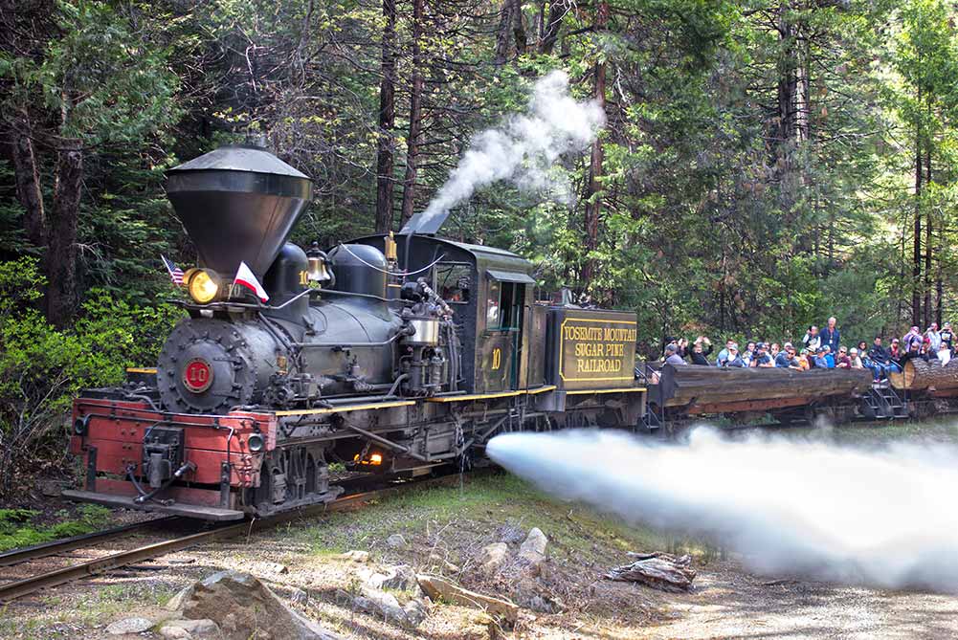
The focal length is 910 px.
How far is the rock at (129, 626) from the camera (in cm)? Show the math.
Endpoints: (106, 627), (154, 623)
Real size ~ 30.2 cm
Apparent size = sqrt((154 - 106)**2 + (627 - 623)**2) = 48 px
Depth = focal length * real size / apparent size = 910 * 30.2 / 48 = 572.5 cm
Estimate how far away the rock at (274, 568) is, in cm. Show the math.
Endpoints: (263, 567), (289, 571)
Real size ~ 21.7 cm
Apparent size = sqrt((289 - 263)**2 + (571 - 567)**2) = 26 px
Depth = focal length * real size / apparent size = 910 * 21.7 / 26 = 759.5 cm
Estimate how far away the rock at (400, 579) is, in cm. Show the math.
Endpoints: (381, 581), (416, 580)
Real size ~ 29.4 cm
Apparent size = sqrt((416 - 381)**2 + (581 - 580)**2) = 35 px
Depth = focal length * real size / apparent size = 910 * 29.4 / 35 = 764.4 cm
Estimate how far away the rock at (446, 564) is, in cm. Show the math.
Endpoints: (428, 555), (459, 572)
Real size ~ 34.5 cm
Apparent size = sqrt((459 - 428)**2 + (572 - 555)**2) = 35 px
Depth = focal length * real size / apparent size = 910 * 34.5 / 35 = 897.0 cm
